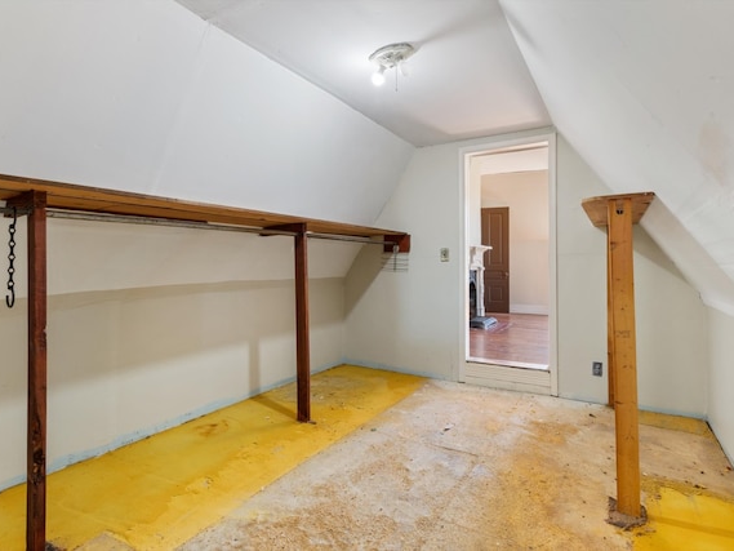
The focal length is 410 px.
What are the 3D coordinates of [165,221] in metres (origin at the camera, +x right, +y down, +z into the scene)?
(-1.13, -0.30, 2.29)

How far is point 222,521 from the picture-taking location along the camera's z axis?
5.96 feet

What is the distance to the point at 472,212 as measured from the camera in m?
5.44

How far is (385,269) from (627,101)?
120 inches

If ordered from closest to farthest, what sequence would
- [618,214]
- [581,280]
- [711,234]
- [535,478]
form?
1. [711,234]
2. [618,214]
3. [535,478]
4. [581,280]

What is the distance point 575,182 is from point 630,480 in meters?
2.29

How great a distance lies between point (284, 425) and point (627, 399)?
212 centimetres

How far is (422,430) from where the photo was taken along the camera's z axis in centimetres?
276

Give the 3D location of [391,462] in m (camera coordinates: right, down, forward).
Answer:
(0.14, 1.07, 2.32)

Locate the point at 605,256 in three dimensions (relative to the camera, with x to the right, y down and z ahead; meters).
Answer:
(1.88, -0.15, 3.16)

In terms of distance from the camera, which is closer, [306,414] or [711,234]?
[711,234]

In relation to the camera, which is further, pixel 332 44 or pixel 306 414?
pixel 306 414

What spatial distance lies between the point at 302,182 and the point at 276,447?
1.85m

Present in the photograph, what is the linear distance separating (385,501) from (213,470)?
995 millimetres

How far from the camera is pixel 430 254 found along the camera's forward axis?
3.95 m

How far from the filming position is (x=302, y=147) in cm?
283

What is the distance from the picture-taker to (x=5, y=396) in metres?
2.12

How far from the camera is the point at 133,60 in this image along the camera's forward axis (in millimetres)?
1774

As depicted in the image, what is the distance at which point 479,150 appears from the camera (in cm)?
368

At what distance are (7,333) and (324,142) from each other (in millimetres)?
2169

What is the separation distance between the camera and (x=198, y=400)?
3066mm

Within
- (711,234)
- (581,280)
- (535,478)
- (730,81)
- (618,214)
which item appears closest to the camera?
(730,81)

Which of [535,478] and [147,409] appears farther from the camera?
[147,409]
